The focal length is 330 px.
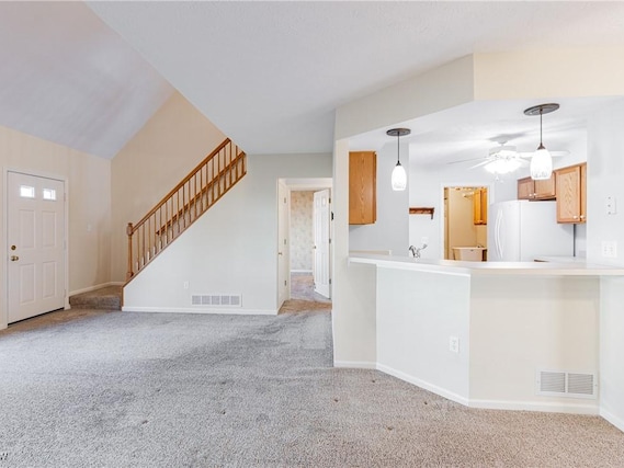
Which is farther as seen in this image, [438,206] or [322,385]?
[438,206]

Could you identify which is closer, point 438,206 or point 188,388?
point 188,388

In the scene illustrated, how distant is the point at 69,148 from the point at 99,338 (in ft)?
10.9

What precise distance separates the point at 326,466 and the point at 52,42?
4.94 m

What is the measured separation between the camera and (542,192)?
4551 millimetres

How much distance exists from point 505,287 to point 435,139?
1.80 meters

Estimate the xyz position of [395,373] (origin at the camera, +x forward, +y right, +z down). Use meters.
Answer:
(2.93, 0.72, 1.22)

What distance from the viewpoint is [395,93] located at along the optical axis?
104 inches

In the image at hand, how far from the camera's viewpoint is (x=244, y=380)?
275 centimetres

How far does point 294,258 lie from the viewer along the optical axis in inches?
380

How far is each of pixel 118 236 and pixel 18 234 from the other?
2.04 meters

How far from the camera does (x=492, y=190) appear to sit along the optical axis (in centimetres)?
543

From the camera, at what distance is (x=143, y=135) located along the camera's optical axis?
627 centimetres

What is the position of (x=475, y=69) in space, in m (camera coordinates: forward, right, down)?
(2.20, 1.05, -1.07)

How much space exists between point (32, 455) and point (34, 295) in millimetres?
3712

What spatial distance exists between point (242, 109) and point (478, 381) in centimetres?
297

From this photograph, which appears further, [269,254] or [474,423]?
[269,254]

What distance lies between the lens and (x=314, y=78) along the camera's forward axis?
8.01 feet

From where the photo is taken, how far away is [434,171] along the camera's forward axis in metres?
5.66

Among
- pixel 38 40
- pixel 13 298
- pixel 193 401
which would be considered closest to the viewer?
pixel 193 401

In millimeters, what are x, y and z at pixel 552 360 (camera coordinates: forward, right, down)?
(2412, 1685, 889)

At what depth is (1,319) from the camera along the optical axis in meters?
4.04

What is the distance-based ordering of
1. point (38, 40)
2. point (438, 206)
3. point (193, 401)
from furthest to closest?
1. point (438, 206)
2. point (38, 40)
3. point (193, 401)
